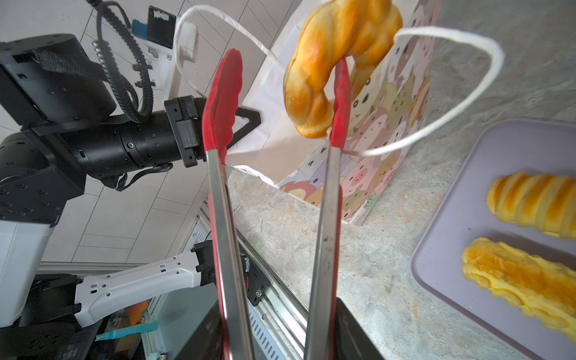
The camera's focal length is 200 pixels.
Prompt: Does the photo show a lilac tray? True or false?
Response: True.

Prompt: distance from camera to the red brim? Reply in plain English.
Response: I can't spot any red brim.

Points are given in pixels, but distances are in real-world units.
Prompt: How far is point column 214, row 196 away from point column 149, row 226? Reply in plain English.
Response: Just about 72.4cm.

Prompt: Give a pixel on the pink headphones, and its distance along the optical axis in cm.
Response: No pink headphones in view, so I can't say.

